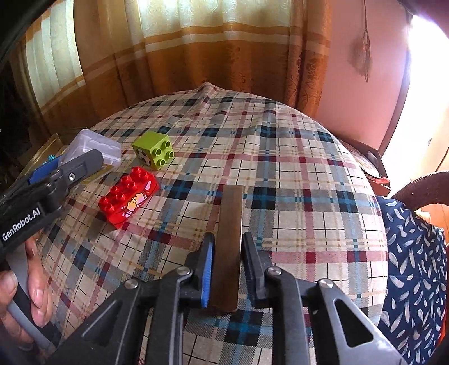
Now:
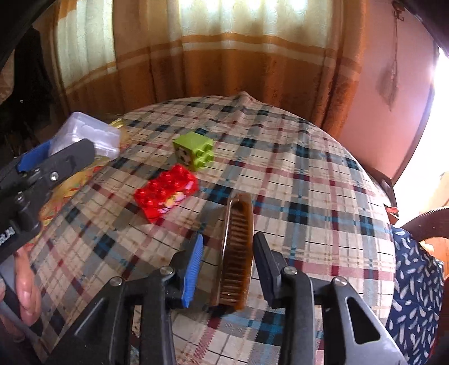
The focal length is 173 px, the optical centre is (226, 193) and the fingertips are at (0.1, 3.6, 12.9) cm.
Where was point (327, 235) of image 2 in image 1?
[299, 218]
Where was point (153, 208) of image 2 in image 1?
[117, 213]
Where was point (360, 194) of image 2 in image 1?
[336, 167]
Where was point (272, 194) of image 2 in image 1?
[234, 182]
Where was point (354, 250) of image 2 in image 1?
[333, 231]
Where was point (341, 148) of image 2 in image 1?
[313, 123]
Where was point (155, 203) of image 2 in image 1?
[118, 208]
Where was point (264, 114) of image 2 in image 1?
[228, 101]
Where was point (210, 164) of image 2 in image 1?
[171, 160]
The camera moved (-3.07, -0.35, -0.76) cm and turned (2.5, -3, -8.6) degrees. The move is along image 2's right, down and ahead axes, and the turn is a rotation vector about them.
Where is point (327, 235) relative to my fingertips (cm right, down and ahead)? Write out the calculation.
In image 1: (299, 218)
Lens distortion: too large to triangulate
Depth: about 13.7 cm
Right of the camera: about 9.4 cm
Down from the camera: about 3.9 cm
From the fingertips = (right, down, depth) - fingertips = (9.4, 3.9, 13.7) - (0.1, 3.6, 12.9) = (9.3, 0.3, 0.8) cm
Is that point where the fingertips would close? no
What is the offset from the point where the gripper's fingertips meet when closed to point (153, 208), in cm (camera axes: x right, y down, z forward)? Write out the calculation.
In image 1: (117, 213)
Lens distortion: too large to triangulate
Depth: about 14.8 cm
Right of the camera: about -6.7 cm
Down from the camera: about 1.4 cm
From the fingertips = (right, down, depth) - fingertips = (-6.7, 1.4, 14.8) - (0.1, 3.6, 12.9) = (-6.8, -2.2, 1.9) cm
Is that point where the fingertips would close? no
